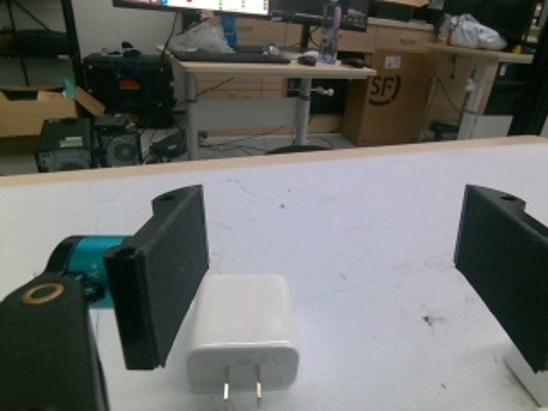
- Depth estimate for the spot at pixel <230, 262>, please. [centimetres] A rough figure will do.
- 25cm
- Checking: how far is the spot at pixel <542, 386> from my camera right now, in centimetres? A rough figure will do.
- 16cm
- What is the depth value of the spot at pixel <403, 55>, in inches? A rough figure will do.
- 94in
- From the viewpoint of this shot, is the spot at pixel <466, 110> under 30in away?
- no
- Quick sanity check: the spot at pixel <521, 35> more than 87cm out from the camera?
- yes
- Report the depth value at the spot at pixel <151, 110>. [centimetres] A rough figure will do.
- 251cm
